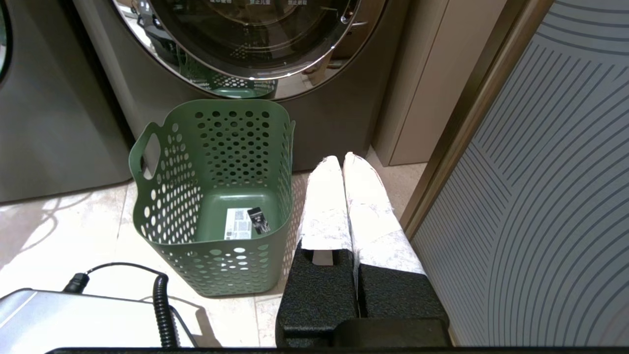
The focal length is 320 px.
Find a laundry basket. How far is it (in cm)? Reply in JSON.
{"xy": [221, 177], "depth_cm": 89.3}
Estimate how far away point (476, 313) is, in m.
0.562
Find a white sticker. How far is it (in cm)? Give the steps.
Pixel: (237, 221)
Opposite edges: (225, 223), (251, 223)
Apparent size = 251 − 225 = 26 px
Real size ≈ 6.9 cm
Distance from the camera = focal length × real size ÷ apparent size = 320 × 6.9 ÷ 26 = 84.9 cm
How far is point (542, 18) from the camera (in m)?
0.312
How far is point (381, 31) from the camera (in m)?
0.722
